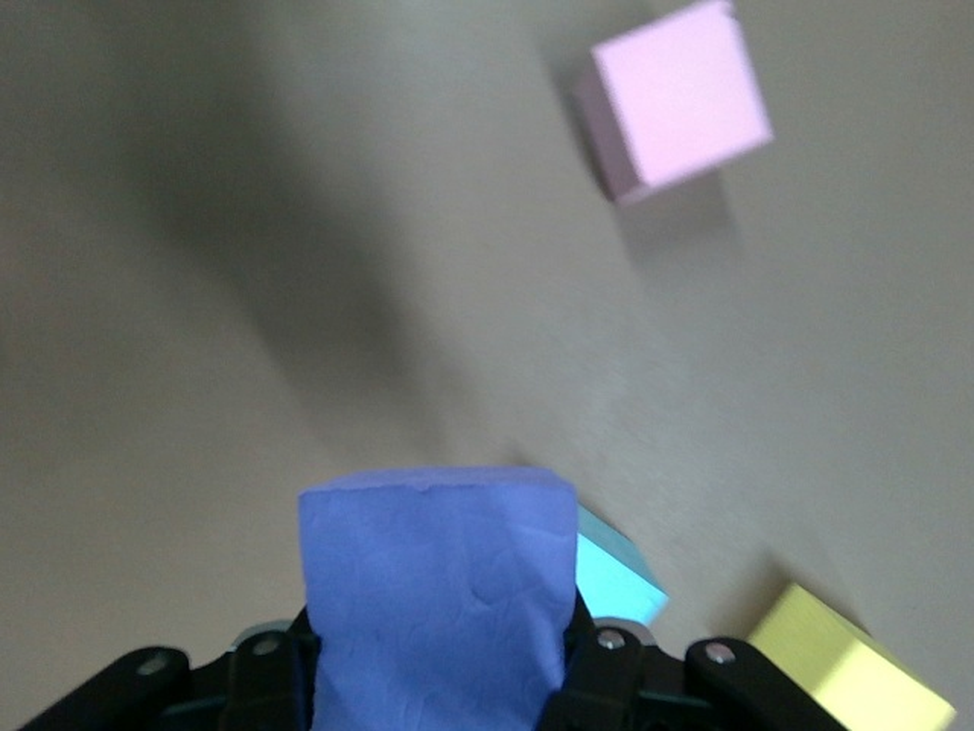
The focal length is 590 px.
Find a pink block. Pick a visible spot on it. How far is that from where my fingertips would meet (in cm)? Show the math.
Where the fingertips would meet: at (451, 582), depth ≈ 16.4 cm
Pink block: at (671, 102), depth ≈ 25.5 cm
Forward = object depth − fingertip depth = 25.5 − 16.4 = 9.1 cm
Right of the fingertips ≈ 9.0 cm
Down from the fingertips ≈ -17.5 cm
Distance = √(forward² + right² + down²) = √(9.1² + 9.0² + (-17.5)²) = 21.7 cm
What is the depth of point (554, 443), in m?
0.33
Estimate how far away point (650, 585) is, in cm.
27.5
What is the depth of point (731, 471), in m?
0.33
